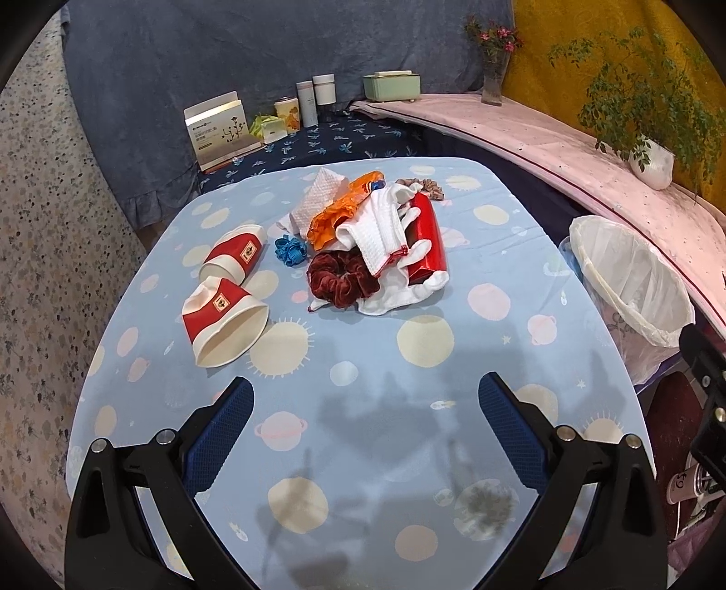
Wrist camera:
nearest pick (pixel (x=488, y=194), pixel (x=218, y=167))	pixel (x=488, y=194)
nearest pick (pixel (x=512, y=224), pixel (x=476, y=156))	pixel (x=512, y=224)
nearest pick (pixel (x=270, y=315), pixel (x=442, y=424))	pixel (x=442, y=424)
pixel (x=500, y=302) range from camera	26 centimetres
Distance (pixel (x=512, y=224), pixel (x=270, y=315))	34 centimetres
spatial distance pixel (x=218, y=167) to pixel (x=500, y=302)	83 centimetres
